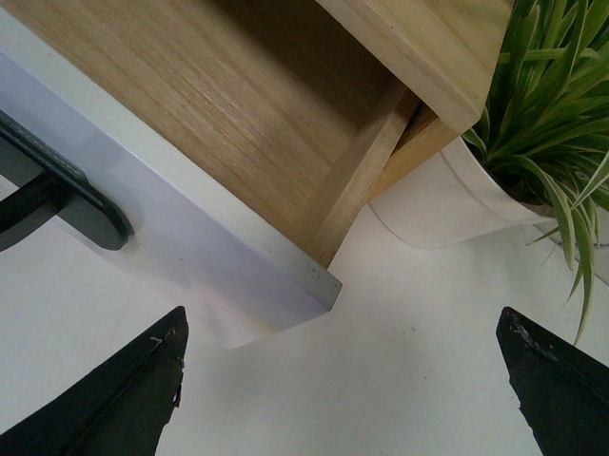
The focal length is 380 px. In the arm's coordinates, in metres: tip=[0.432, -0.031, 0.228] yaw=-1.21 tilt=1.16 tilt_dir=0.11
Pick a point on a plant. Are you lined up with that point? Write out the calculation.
Plant: at (557, 114)
Spot straight below the gripper: (170, 404)
Offset right in the picture ~ 0.197 m
Offset up in the picture ~ 0.187 m
Picture right, in the arm's axes = (cos(yaw), sin(yaw)) = (cos(-1.21), sin(-1.21)) = (0.353, -0.936)
Picture up, in the arm's axes = (-sin(yaw), cos(yaw)) = (0.936, 0.353)
Move = offset right * picture right + offset up * picture up = 0.197 * (0.353, -0.936) + 0.187 * (0.936, 0.353) = (0.245, -0.118) m
Target = tip + move = (0.432, -0.031) + (0.245, -0.118) = (0.677, -0.149) m
Distance to move = sqrt(0.245**2 + (-0.118)**2) = 0.272 m
Lined up (within 0.02 m)? 0.272 >= 0.02, so no
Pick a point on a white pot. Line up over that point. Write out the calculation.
White pot: at (447, 203)
Spot straight below the gripper: (170, 404)
Offset right in the picture ~ 0.177 m
Offset up in the picture ~ 0.159 m
Picture right, in the arm's axes = (cos(yaw), sin(yaw)) = (cos(-1.21), sin(-1.21)) = (0.353, -0.936)
Picture up, in the arm's axes = (-sin(yaw), cos(yaw)) = (0.936, 0.353)
Move = offset right * picture right + offset up * picture up = 0.177 * (0.353, -0.936) + 0.159 * (0.936, 0.353) = (0.211, -0.110) m
Target = tip + move = (0.432, -0.031) + (0.211, -0.110) = (0.643, -0.141) m
Distance to move = sqrt(0.211**2 + (-0.110)**2) = 0.238 m
Already lined up (within 0.02 m)? 0.238 >= 0.02, so no
